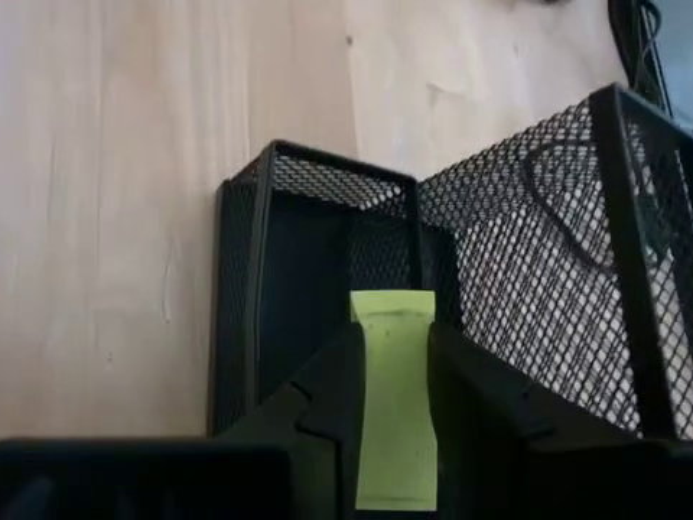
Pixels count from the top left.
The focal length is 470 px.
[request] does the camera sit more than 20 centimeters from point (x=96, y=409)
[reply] no
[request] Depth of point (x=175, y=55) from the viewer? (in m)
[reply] 0.155 meters
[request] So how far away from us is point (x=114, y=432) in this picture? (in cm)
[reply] 12.1 centimeters
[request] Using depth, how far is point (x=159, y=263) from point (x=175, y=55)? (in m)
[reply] 0.071 meters
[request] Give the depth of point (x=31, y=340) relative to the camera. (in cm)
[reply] 11.4 centimeters
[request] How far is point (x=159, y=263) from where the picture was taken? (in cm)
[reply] 13.7 centimeters
